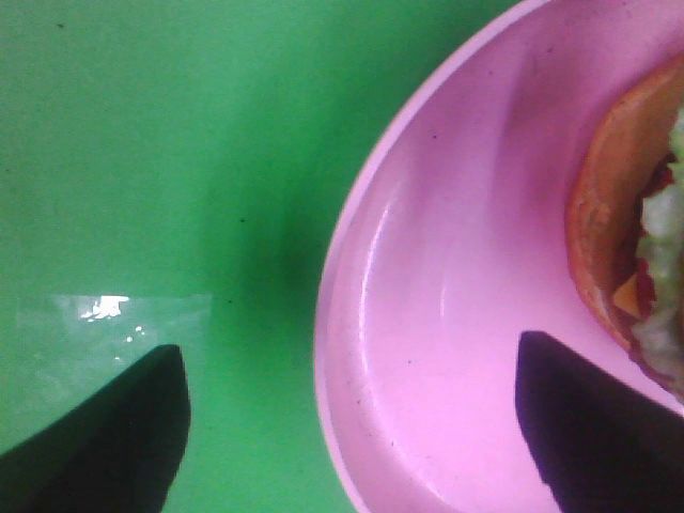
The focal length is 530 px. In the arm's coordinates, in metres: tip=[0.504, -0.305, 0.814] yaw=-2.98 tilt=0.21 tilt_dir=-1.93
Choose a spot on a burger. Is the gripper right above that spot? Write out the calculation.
Burger: pixel (632, 250)
Spot straight below the gripper: (325, 315)
Gap right in the image ≈ 0.075 m
Gap up in the image ≈ 0.025 m
Image right, in the arm's axes = (cos(yaw), sin(yaw)) = (cos(-2.98), sin(-2.98)) = (-0.987, -0.161)
Image up, in the arm's axes = (-sin(yaw), cos(yaw)) = (0.161, -0.987)
Move = gap right * image right + gap up * image up = 0.075 * (-0.987, -0.161) + 0.025 * (0.161, -0.987) = (-0.070, -0.037) m
New position = tip + move = (0.504, -0.305) + (-0.070, -0.037) = (0.434, -0.342) m
Distance to move = sqrt((-0.070)^2 + (-0.037)^2) = 0.079 m
Lined up (within 0.02 m)? 0.079 >= 0.02, so no
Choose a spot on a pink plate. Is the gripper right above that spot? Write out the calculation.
Pink plate: pixel (429, 353)
Spot straight below the gripper: (325, 315)
Gap right in the image ≈ 0.036 m
Gap up in the image ≈ -0.016 m
Image right, in the arm's axes = (cos(yaw), sin(yaw)) = (cos(-2.98), sin(-2.98)) = (-0.987, -0.161)
Image up, in the arm's axes = (-sin(yaw), cos(yaw)) = (0.161, -0.987)
Move = gap right * image right + gap up * image up = 0.036 * (-0.987, -0.161) + (-0.016) * (0.161, -0.987) = (-0.038, 0.010) m
New position = tip + move = (0.504, -0.305) + (-0.038, 0.010) = (0.466, -0.295) m
Distance to move = sqrt((-0.038)^2 + 0.010^2) = 0.039 m
Lined up (within 0.02 m)? 0.039 >= 0.02, so no
